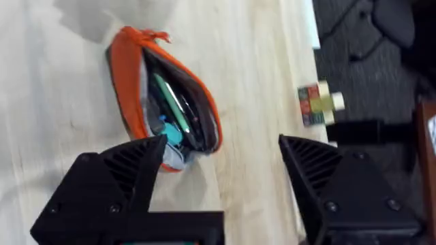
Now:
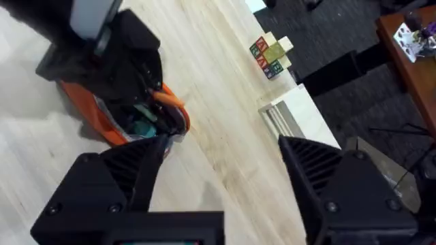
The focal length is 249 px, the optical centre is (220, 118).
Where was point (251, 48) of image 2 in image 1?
[299, 89]
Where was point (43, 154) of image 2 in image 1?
[65, 121]
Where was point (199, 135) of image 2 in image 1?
[218, 157]
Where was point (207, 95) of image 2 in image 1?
[241, 120]
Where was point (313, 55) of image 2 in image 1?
hidden
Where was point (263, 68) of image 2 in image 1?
[304, 113]
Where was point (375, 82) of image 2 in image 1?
[384, 152]
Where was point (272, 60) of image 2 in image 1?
[316, 109]
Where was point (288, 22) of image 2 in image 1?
[327, 64]
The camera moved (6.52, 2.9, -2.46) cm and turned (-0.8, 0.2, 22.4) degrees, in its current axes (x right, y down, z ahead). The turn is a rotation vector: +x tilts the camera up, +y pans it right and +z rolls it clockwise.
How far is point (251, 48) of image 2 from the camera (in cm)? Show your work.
In image 1: (299, 89)
Lens distortion: small
Corrected for the turn = (299, 89) rotated by (0.8, -0.2, -22.4) degrees = (281, 58)
Parallax in x = 281 - 251 = 30 px
Pixels from centre = 281 - 220 = 61 px
Depth = (focal length · move right - pixels from centre · move ahead) / parallax = (249 · 6.52 - 61 · (-2.46)) / 30 = (1623.48 - (-150.06)) / 30 = 1773.54 / 30 = 59.1 cm
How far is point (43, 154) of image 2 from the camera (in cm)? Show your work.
In image 1: (65, 121)
Lens distortion: small
Corrected for the turn = (65, 121) rotated by (0.8, -0.2, -22.4) degrees = (76, 177)
Parallax in x = 76 - 43 = 33 px
Pixels from centre = 76 - 220 = -144 px
Depth = (focal length · move right - pixels from centre · move ahead) / parallax = (249 · 6.52 - (-144) · (-2.46)) / 33 = (1623.48 - 354.24) / 33 = 1269.24 / 33 = 38.5 cm
